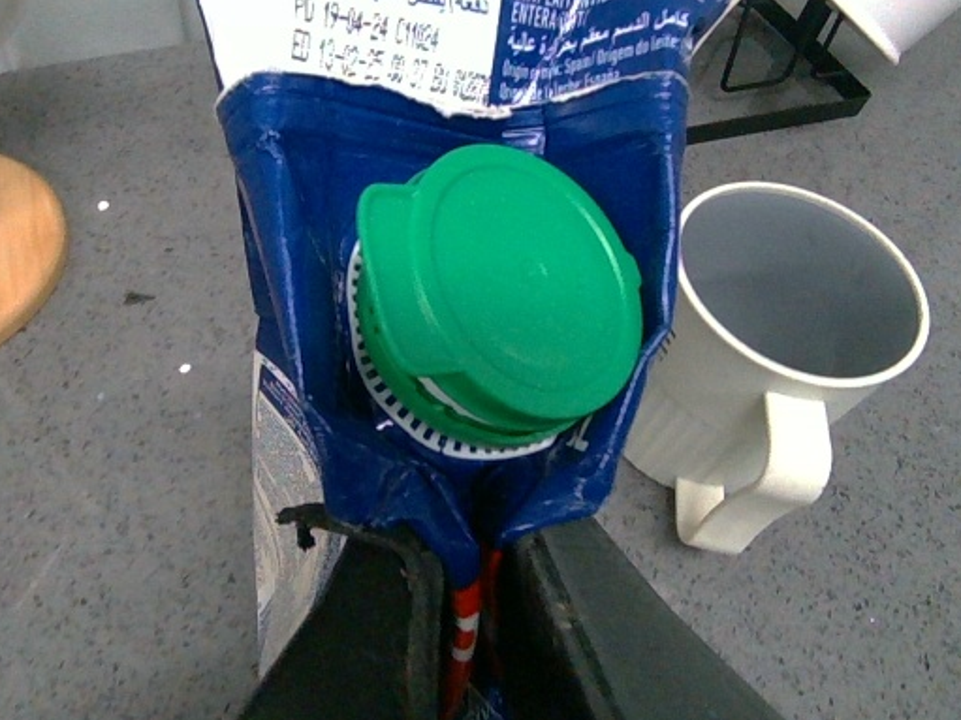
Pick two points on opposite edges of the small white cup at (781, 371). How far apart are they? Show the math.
Actual size ≈ 12.5 cm
Edge pixels: (737, 552), (824, 198)
Size in pixels = √((824 - 737)² + (552 - 198)²) = 365 px
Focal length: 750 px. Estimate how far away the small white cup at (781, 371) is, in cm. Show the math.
Distance from the camera = focal length × actual size / size in pixels = 750 × 12.5 / 365 = 25.7 cm
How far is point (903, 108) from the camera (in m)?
0.458
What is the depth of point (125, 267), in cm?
34.2
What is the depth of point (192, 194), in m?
0.373
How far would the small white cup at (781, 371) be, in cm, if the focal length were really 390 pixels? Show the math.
Distance from the camera = focal length × actual size / size in pixels = 390 × 12.5 / 365 = 13.4 cm
